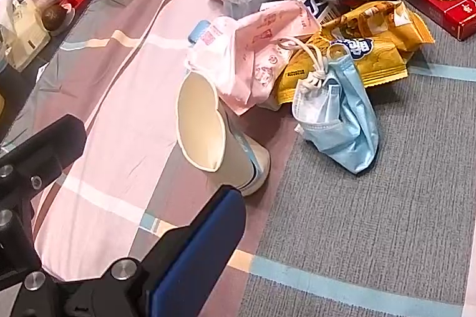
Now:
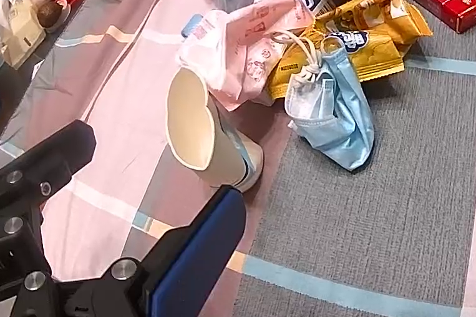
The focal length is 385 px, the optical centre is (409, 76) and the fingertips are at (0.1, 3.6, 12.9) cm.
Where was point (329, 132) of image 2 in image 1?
[335, 136]
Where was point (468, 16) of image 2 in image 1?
[469, 24]
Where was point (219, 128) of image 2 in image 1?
[228, 132]
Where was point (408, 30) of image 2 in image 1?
[411, 37]
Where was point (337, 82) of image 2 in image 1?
[342, 88]
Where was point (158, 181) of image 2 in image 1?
[165, 183]
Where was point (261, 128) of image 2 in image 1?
[268, 132]
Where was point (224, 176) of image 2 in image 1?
[232, 178]
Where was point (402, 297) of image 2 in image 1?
[405, 296]
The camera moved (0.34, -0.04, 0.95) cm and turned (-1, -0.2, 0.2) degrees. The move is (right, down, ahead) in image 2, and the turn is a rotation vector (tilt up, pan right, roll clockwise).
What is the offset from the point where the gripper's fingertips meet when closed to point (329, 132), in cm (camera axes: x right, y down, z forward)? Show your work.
Match in image 1: (335, 136)
Lens distortion: small
Without the rotation = (335, 136) rotated by (1, 0.2, -0.2) degrees = (337, 129)
Disparity in x = 337 - 329 = 8 px, too small to triangulate
Depth ≈ 25.8 cm
Right of the camera = (x - centre x) * depth / focal length = (329 - 409) * 25.8 / 385 = -5.4 cm
Down from the camera = (y - centre y) * depth / focal length = (132 - 76) * 25.8 / 385 = 3.8 cm
From the fingertips = (right, down, depth) - fingertips = (-5.4, 3.8, 25.8) - (0.1, 3.6, 12.9) = (-5.5, 0.2, 12.9) cm
Between the fingers? no
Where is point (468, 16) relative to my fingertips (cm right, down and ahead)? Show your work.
Match in image 1: (469, 24)
Lens distortion: small
Without the rotation = (469, 24) rotated by (1, 0.2, -0.2) degrees = (470, 17)
Disparity in x = 470 - 468 = 2 px, too small to triangulate
Depth ≈ 35.2 cm
Right of the camera = (x - centre x) * depth / focal length = (468 - 409) * 35.2 / 385 = 5.4 cm
Down from the camera = (y - centre y) * depth / focal length = (16 - 76) * 35.2 / 385 = -5.5 cm
From the fingertips = (right, down, depth) - fingertips = (5.4, -5.5, 35.2) - (0.1, 3.6, 12.9) = (5.3, -9.1, 22.3) cm
Between the fingers? no
